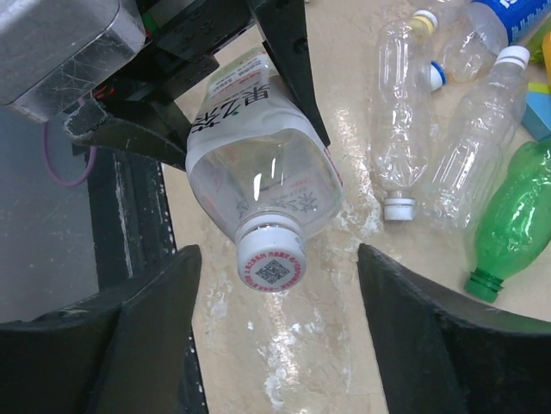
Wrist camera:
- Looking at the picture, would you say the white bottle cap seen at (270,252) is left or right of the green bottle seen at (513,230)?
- Left
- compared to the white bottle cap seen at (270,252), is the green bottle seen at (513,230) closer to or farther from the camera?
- Farther
